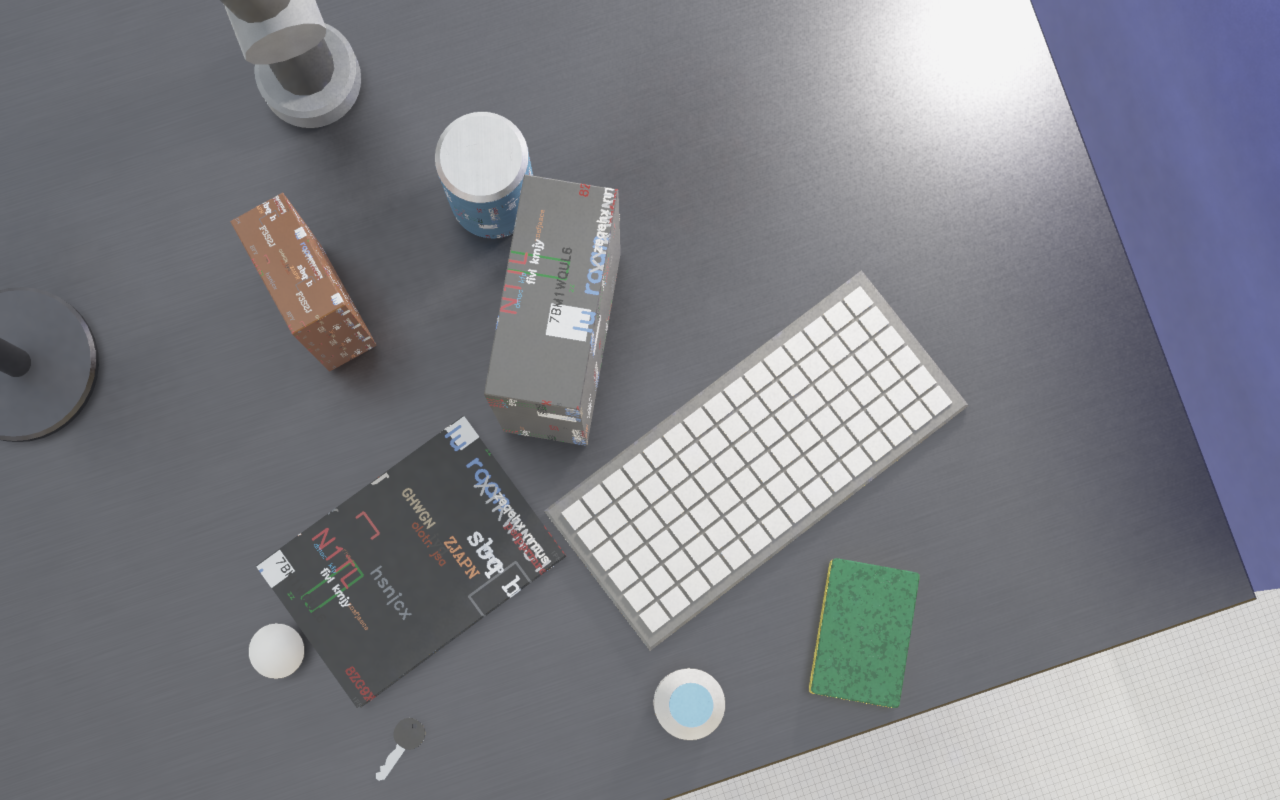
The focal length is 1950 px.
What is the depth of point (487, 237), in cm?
148.3
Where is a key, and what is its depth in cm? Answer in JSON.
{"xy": [403, 741], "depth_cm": 143.3}
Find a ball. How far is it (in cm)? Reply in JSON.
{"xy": [276, 651], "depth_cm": 140.6}
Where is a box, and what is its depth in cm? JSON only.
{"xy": [555, 310], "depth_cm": 127.9}
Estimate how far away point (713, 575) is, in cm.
143.7
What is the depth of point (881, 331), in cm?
146.6
